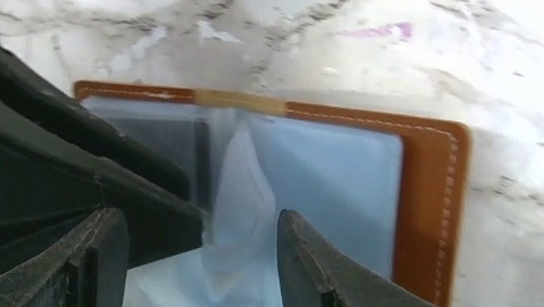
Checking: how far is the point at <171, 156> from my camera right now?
roughly 202 mm

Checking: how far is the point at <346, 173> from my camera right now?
roughly 179 mm

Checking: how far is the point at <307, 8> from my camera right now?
roughly 181 mm

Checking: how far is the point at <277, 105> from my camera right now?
roughly 192 mm

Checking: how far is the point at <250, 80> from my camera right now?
roughly 195 mm

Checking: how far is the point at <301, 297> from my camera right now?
roughly 110 mm

